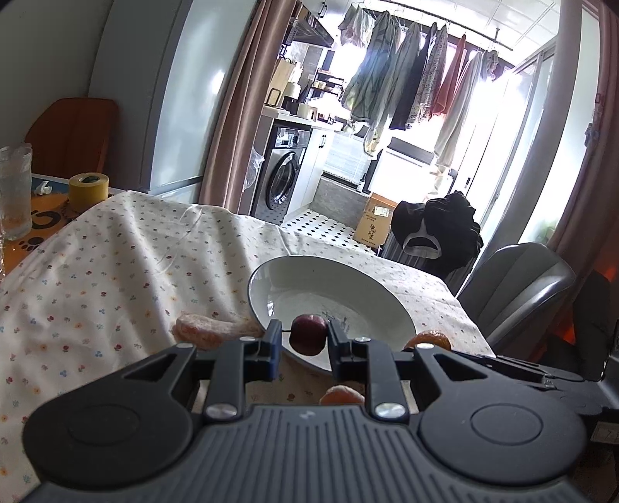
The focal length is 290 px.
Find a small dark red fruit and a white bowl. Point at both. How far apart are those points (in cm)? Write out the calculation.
Small dark red fruit: at (308, 331), depth ~ 13.8 cm
White bowl: at (289, 287), depth ~ 36.6 cm
Gap across the image ~ 2.2 cm
Depth gap = 36.6 - 13.8 = 22.8 cm
Distance = sqrt(gap across the image**2 + depth gap**2) = sqrt(2.2**2 + 22.8**2) = 22.9 cm
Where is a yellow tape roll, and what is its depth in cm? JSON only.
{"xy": [89, 189], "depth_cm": 37.1}
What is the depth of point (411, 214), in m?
1.231
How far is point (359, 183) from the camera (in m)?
2.797
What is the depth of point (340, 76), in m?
2.437
